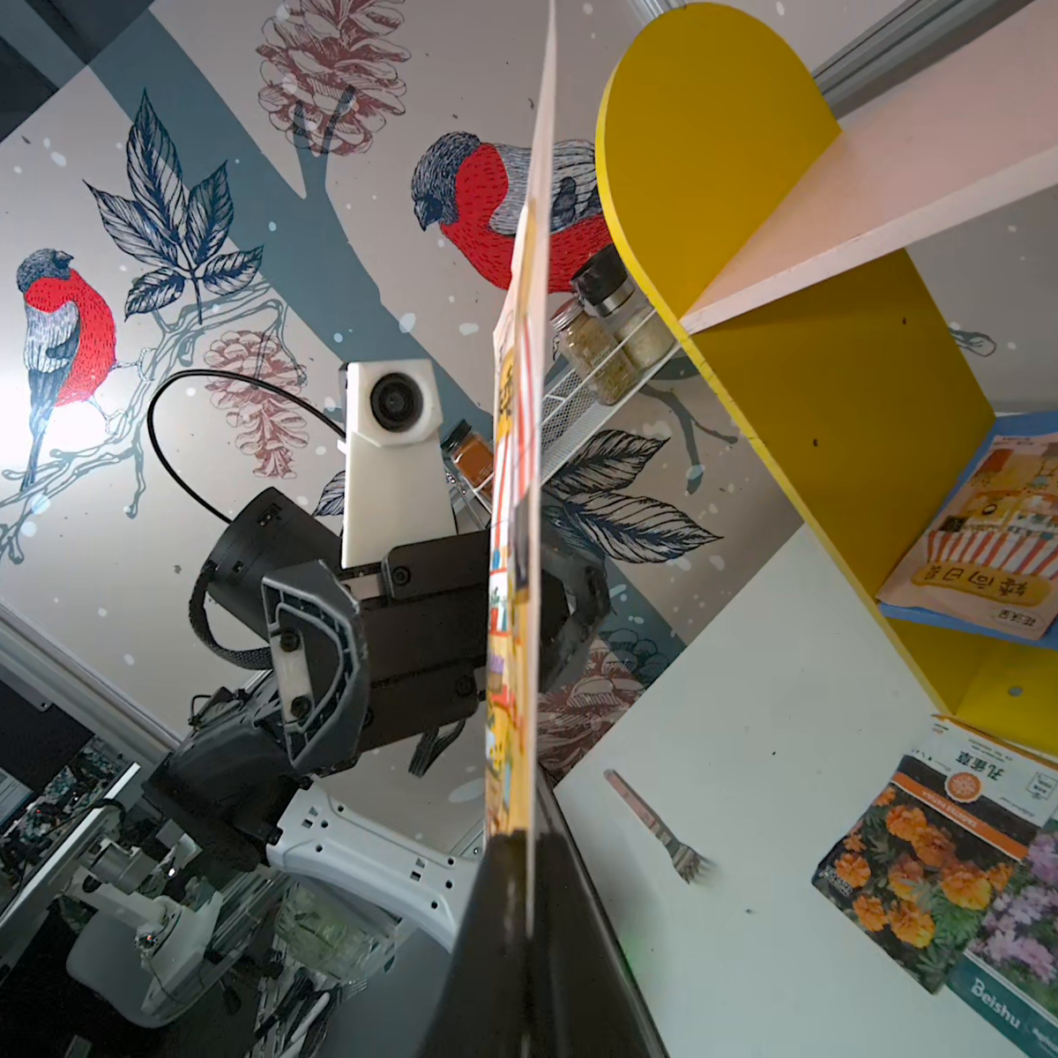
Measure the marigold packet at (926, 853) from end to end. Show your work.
Physical size: about 17.3 cm
Edge pixels: (871, 938), (999, 742)
Size in the image = sqrt((999 - 871)^2 + (938 - 742)^2) = 234 px
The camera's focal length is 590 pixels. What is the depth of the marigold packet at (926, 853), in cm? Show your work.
Distance from the camera = focal length * physical size / size in the image = 590 * 17.3 / 234 = 43.6 cm
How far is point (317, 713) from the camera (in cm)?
20.1
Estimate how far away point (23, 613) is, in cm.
68.7
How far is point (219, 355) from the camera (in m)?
0.70
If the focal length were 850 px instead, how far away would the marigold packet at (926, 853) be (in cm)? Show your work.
Distance from the camera = focal length * physical size / size in the image = 850 * 17.3 / 234 = 62.8 cm
